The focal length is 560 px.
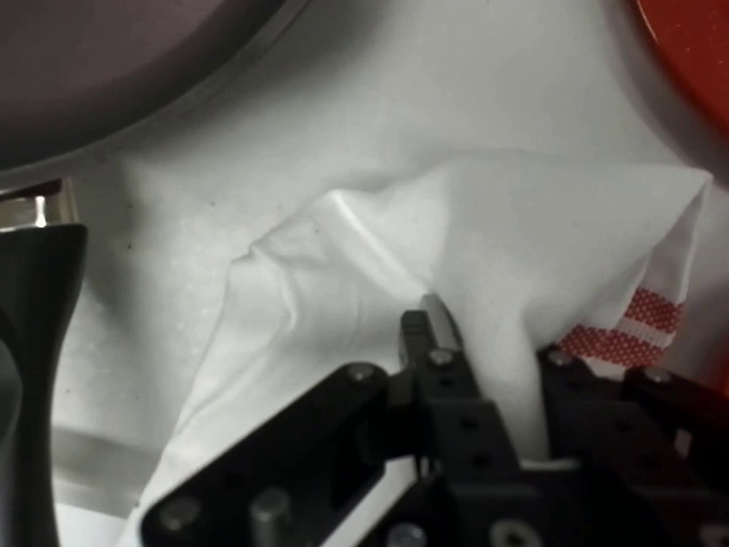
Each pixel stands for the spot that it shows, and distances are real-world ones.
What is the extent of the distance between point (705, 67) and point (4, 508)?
271mm

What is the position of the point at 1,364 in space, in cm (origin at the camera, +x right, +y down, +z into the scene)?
(-10.5, 2.6, 16.1)

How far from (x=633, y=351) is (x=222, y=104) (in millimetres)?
175

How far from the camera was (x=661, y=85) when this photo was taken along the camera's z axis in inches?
8.83

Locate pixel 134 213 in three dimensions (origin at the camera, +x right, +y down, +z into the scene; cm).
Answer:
(-9.4, -2.5, 22.6)

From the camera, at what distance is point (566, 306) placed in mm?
145

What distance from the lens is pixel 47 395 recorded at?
167mm

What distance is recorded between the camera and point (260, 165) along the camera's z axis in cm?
22.5

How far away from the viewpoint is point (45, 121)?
215 millimetres

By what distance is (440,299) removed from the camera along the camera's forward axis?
0.16 m

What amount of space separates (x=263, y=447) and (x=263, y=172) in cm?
14.9

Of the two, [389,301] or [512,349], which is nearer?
[512,349]

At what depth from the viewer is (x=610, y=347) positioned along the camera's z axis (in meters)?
0.17

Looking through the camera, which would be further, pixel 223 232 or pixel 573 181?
pixel 223 232

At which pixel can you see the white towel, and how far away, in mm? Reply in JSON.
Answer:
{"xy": [506, 221], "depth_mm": 156}

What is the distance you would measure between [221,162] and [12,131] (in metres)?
0.08

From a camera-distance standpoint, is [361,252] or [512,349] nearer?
[512,349]

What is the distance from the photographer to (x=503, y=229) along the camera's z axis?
0.15 m
